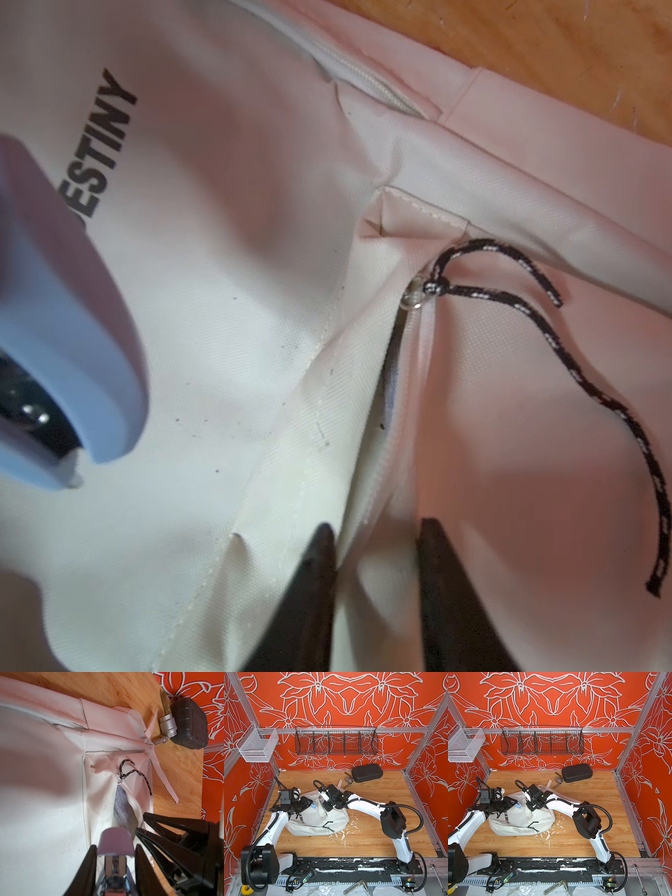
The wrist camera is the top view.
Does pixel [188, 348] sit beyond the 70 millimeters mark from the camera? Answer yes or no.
yes
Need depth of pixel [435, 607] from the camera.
approx. 72 millimeters
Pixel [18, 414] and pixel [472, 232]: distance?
approx. 143 millimeters
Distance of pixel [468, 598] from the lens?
approx. 67 millimeters
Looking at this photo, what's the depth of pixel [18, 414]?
approx. 83 millimeters
